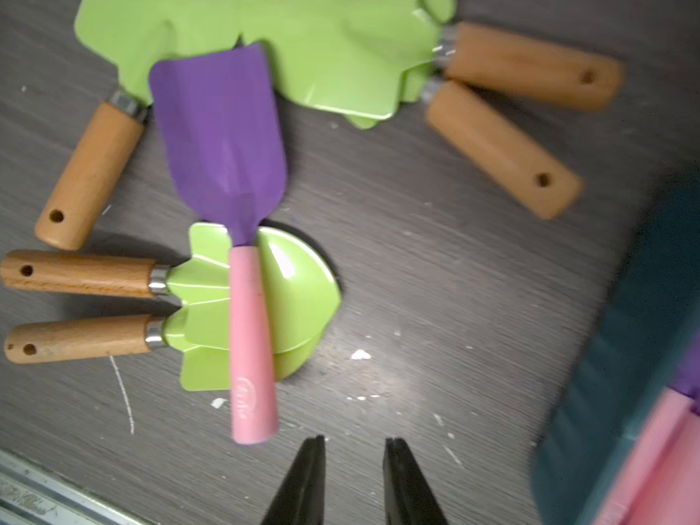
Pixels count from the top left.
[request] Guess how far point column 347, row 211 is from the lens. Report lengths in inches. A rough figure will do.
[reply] Roughly 8 in from the viewpoint.
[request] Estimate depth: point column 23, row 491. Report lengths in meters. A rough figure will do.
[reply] Point column 23, row 491 sits about 0.26 m away.
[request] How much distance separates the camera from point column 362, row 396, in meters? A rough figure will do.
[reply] Maybe 0.21 m.
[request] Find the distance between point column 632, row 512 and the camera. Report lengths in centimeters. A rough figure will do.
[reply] The camera is 17 cm from point column 632, row 512.
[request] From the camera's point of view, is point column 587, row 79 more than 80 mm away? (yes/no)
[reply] Yes
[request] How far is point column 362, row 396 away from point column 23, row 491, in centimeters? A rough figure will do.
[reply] I get 28 cm.
